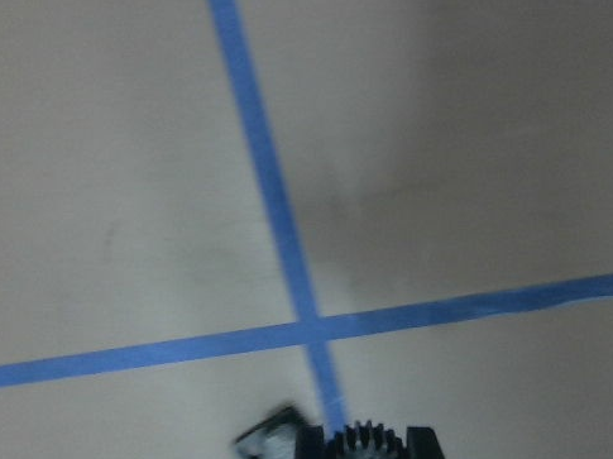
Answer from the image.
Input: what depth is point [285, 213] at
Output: roughly 22 cm
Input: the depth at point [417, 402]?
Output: roughly 24 cm
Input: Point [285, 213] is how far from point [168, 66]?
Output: roughly 7 cm
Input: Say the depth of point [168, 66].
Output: roughly 22 cm
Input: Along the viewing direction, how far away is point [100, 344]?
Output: roughly 24 cm
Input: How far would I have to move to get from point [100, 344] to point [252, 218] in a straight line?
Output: roughly 9 cm
